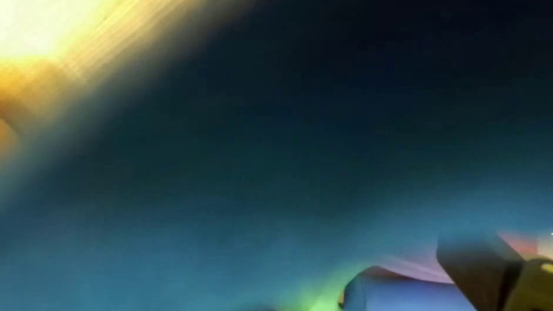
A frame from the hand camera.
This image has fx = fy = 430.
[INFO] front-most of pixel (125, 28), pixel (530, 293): pixel (530, 293)
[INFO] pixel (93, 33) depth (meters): 0.291
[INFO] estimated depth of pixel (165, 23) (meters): 0.289
